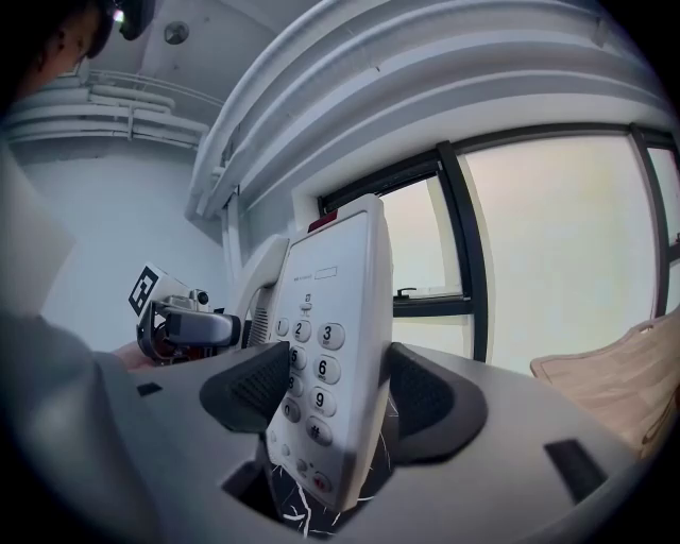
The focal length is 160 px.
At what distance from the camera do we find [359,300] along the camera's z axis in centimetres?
8.0

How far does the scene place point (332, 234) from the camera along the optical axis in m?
0.106

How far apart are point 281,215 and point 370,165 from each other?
704 millimetres

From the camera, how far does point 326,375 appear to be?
7.6 cm

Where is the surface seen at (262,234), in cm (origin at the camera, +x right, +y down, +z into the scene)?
(-67.0, -29.5, 128.8)

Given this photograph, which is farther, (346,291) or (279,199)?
(279,199)

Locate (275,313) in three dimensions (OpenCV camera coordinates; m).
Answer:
(-0.050, 0.035, 0.115)

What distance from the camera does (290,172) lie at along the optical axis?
1004 mm

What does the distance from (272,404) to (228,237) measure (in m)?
1.532

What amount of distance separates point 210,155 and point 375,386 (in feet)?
3.988

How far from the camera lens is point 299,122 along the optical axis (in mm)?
689

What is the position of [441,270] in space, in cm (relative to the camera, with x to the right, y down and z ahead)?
(59.5, 1.1, 86.1)

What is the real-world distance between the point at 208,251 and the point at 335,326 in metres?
1.923

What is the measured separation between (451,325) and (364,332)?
3.401ft

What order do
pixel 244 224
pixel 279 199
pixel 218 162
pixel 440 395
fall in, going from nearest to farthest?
pixel 440 395 < pixel 218 162 < pixel 279 199 < pixel 244 224

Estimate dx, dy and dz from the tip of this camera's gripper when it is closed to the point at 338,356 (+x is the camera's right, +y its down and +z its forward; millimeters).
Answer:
(6, -8, -31)

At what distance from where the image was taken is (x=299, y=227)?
40.26 inches

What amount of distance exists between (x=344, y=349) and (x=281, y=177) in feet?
4.329

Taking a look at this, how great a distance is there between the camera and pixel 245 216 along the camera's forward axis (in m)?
1.458

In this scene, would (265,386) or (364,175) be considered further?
(364,175)

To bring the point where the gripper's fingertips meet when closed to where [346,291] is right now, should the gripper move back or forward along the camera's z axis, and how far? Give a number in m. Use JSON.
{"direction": "back", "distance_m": 0.020}

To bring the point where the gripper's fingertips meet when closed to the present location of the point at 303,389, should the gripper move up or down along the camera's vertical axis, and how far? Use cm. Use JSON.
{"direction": "down", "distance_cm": 2.1}

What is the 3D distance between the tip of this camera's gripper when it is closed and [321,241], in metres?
0.072

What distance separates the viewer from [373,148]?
0.707m

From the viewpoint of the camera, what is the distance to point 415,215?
90.9 cm

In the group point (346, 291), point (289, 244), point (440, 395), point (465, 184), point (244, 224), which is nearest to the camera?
point (440, 395)

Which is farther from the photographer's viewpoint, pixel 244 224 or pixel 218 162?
pixel 244 224
